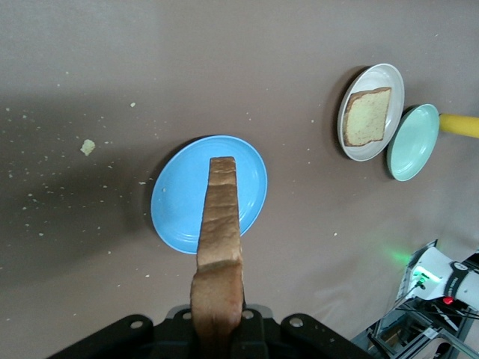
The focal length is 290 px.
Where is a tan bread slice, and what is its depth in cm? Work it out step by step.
Position in the image: (367, 108)
Endpoints: (361, 145), (369, 91)
Size in pixels = √((369 - 361)² + (145 - 91)²) = 55 px
Physical size ≈ 10.7 cm
Distance = focal length × physical size / size in pixels = 290 × 10.7 / 55 = 56.4 cm
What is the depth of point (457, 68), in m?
0.75
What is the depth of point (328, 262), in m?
0.74
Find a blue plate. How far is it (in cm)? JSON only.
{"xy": [182, 183], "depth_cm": 43.1}
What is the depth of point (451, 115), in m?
0.77
